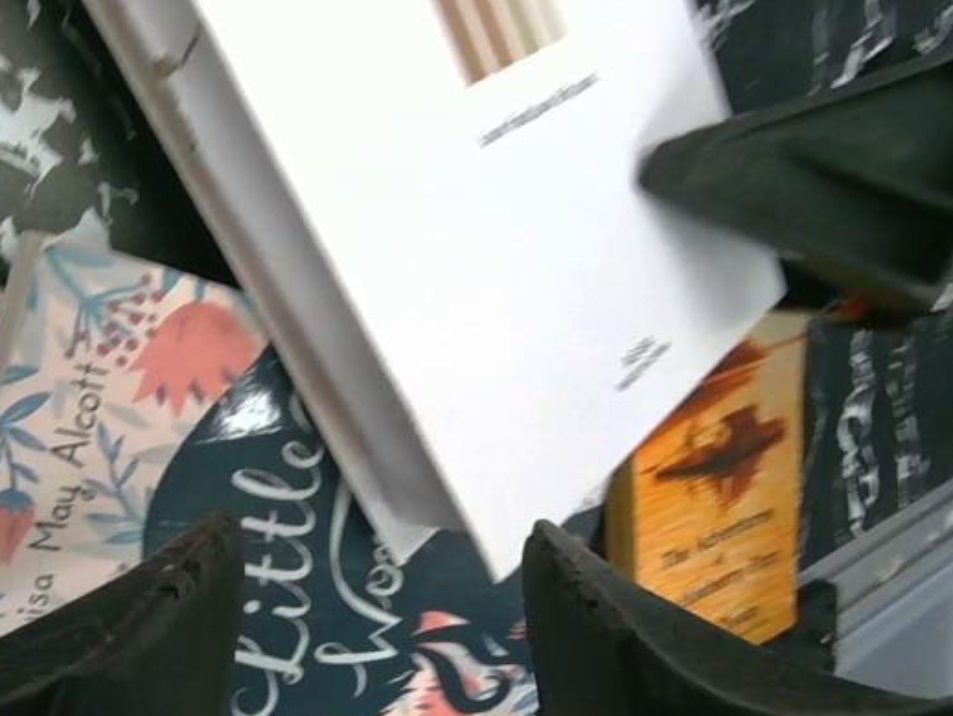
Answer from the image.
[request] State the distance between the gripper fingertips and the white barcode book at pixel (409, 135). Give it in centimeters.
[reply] 9 centimeters
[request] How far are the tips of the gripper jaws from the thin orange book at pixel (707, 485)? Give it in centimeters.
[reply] 24 centimeters
